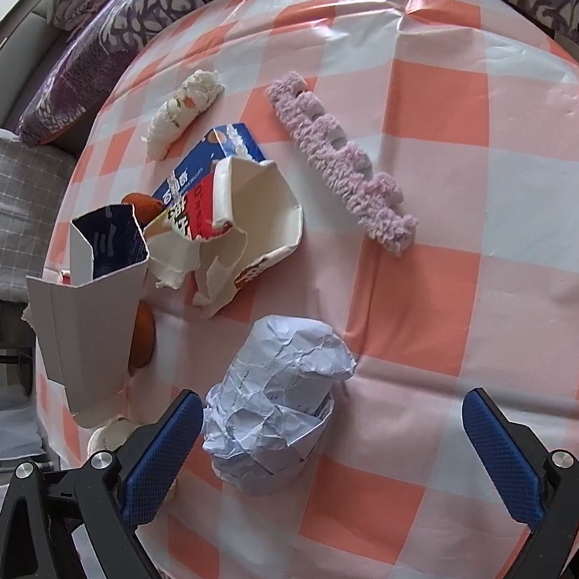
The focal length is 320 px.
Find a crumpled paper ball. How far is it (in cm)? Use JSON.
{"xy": [278, 407], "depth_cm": 12.0}
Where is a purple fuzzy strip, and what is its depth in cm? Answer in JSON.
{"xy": [340, 163], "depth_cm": 14.9}
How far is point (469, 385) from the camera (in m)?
0.130
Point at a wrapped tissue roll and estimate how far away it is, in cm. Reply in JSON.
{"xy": [184, 111], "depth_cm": 20.2}
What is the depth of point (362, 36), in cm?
16.3
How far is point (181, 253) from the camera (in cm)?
14.3
